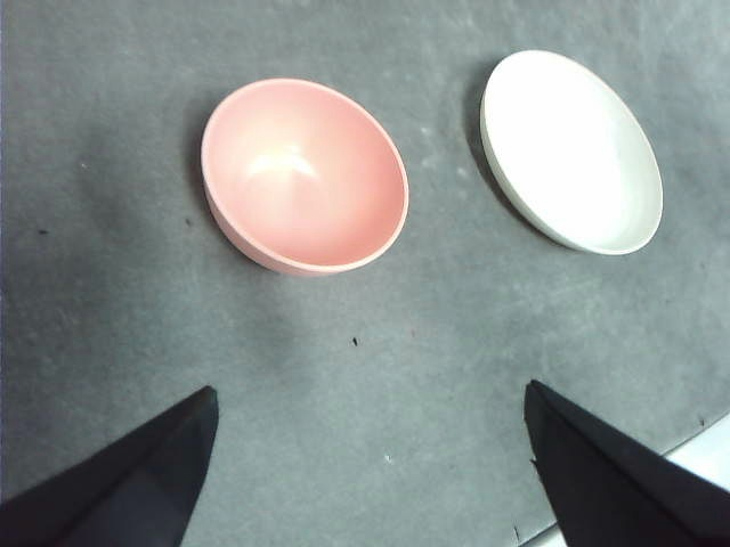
Measured from the fingertips in the gripper frame, the plate @ (572,148) lies 18.7 centimetres to the right, 1.0 centimetres up and 39.9 centimetres forward.
Depth aside, aligning with the bowl @ (306,173) needs a move of 4.6 centimetres to the left and 1.3 centimetres up.
In the pointing direction, the distance still to close between the jaws and the bowl @ (306,173) is 24.3 centimetres.
